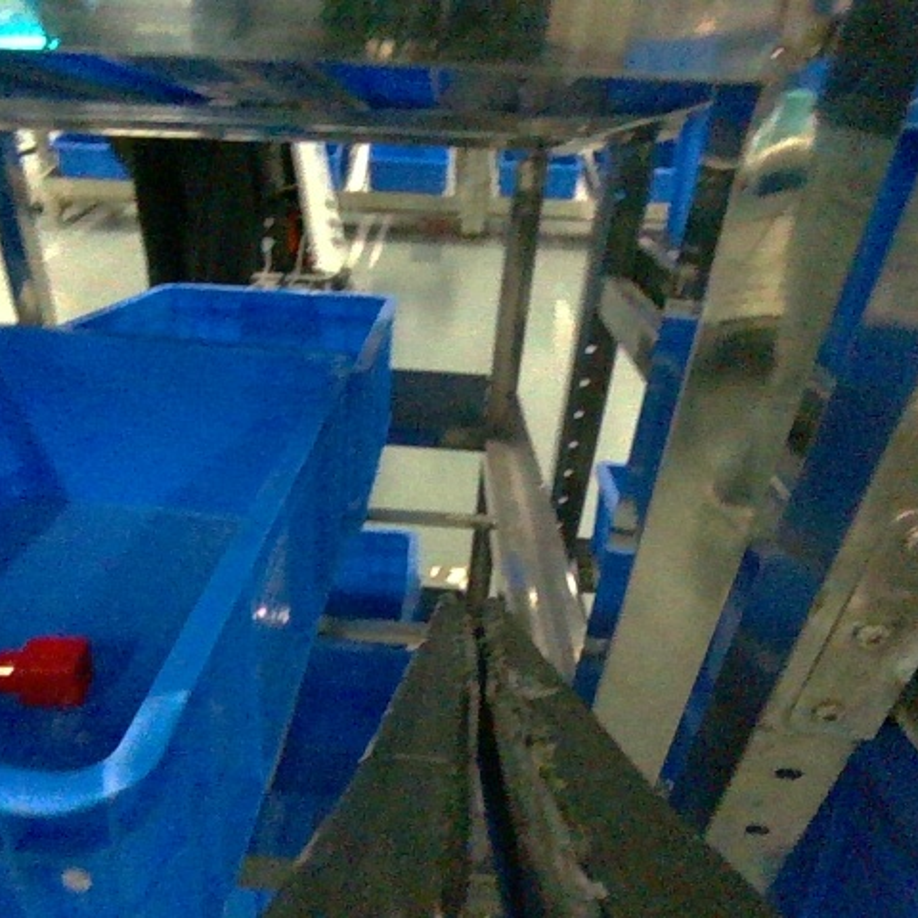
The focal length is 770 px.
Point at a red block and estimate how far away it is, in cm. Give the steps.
Location: (41, 674)
Edges: (39, 637), (39, 708)
Size in pixels = 708 - 637 = 71 px
Real size ≈ 4.4 cm
Depth = focal length · real size / size in pixels = 770 · 4.4 / 71 = 47.7 cm
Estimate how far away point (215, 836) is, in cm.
34.0
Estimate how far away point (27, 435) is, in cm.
66.8
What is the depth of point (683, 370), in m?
0.240
